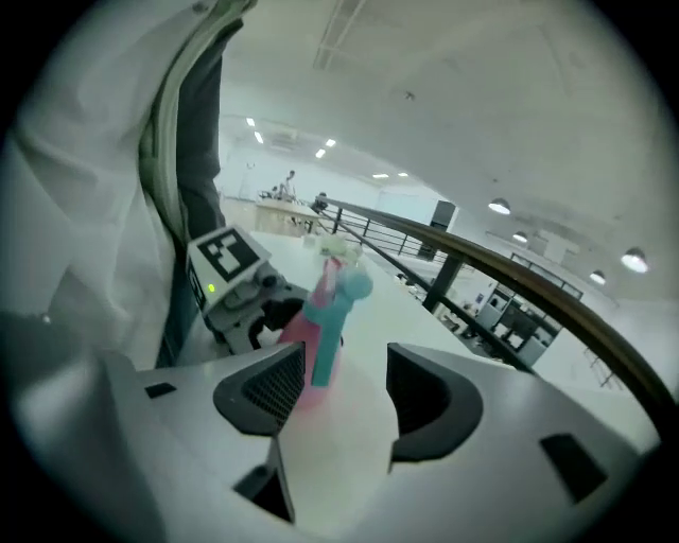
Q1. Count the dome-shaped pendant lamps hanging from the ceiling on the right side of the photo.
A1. Four lamps

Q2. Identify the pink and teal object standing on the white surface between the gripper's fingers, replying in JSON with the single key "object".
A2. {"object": "spray bottle"}

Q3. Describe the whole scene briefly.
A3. A fisheye view looks past a gripper with black finger pads toward a white surface, where another device bearing a black-and-white square marker sits beside a pink and teal item. Someone in light-coloured clothing is close by on the left, and a dark railing runs along the right. Behind them is a large, bright white room with ceiling lights and people in the distance.

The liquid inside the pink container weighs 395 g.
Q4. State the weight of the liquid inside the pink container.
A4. The liquid inside the pink container weighs 395 g.

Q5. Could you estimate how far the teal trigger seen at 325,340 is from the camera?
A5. 10.2 centimeters

